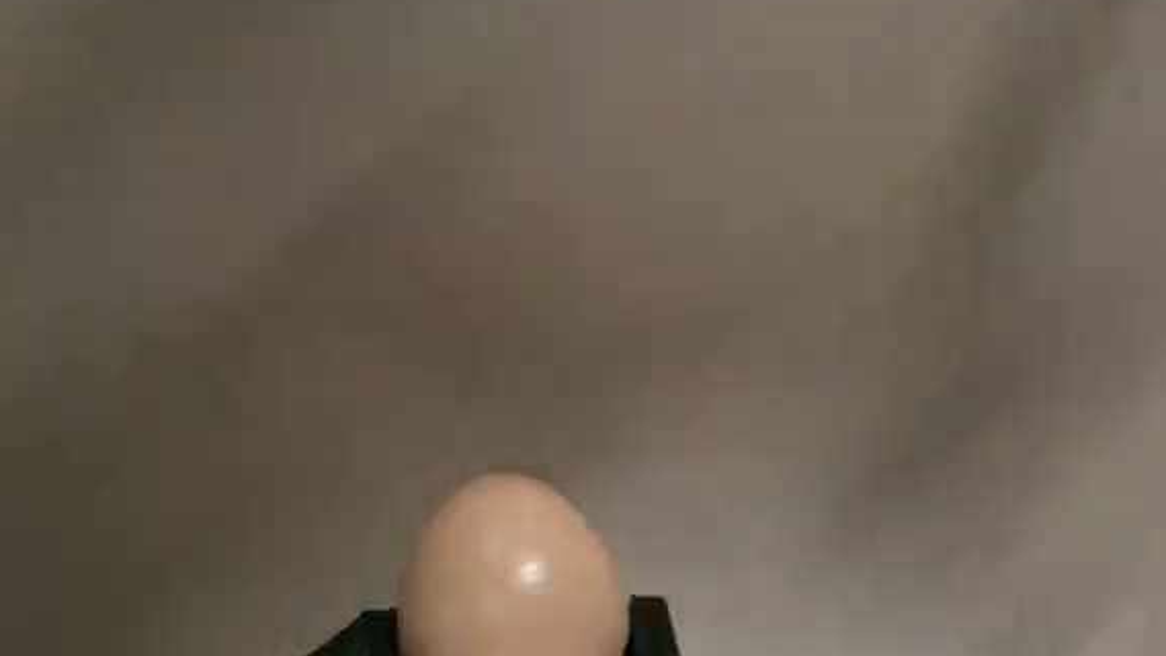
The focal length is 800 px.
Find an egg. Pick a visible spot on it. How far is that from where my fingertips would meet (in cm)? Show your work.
Where the fingertips would meet: pixel (514, 634), depth ≈ 15.6 cm
Egg: pixel (515, 626), depth ≈ 13.4 cm
Forward = object depth - fingertip depth = 13.4 - 15.6 = -2.2 cm
Right of the fingertips ≈ 0.1 cm
Down from the fingertips ≈ -0.9 cm
Straight-line distance = √(forward² + right² + down²) = √((-2.2)² + 0.1² + (-0.9)²) = 2.4 cm
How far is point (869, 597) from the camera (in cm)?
34.5
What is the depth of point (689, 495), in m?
0.306
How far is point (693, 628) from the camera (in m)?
0.320
